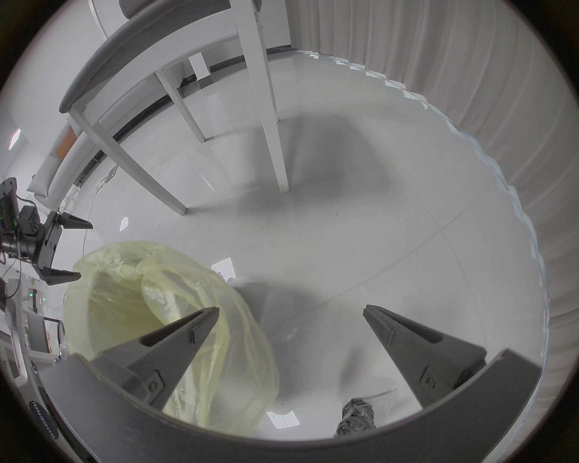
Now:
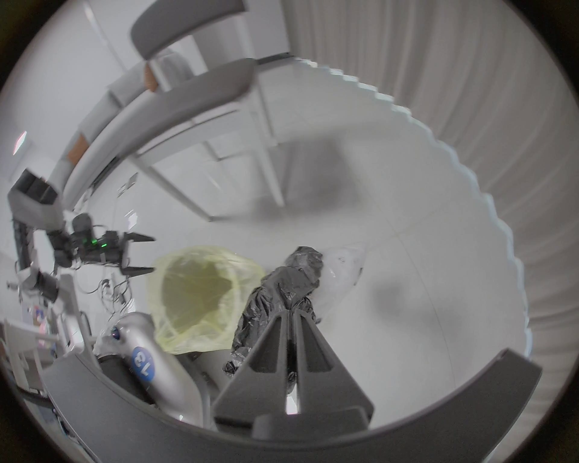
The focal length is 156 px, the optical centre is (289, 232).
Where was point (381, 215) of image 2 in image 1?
[419, 205]
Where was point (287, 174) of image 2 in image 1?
[290, 152]
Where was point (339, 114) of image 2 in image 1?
[349, 95]
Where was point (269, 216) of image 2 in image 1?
[265, 205]
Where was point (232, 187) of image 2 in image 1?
[217, 170]
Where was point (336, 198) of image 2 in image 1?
[360, 181]
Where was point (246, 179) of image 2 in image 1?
[236, 160]
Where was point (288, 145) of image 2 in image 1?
[291, 122]
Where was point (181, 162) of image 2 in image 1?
[161, 148]
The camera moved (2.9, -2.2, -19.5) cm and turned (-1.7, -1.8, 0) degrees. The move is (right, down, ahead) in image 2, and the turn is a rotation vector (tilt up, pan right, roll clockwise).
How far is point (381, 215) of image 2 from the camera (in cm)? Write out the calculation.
Same point in image 1: (419, 205)
Lens distortion: too large to triangulate
Estimated depth ~ 53.8 cm
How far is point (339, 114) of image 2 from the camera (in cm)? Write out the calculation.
Same point in image 1: (349, 95)
Lens distortion: too large to triangulate
Estimated depth ~ 78.6 cm
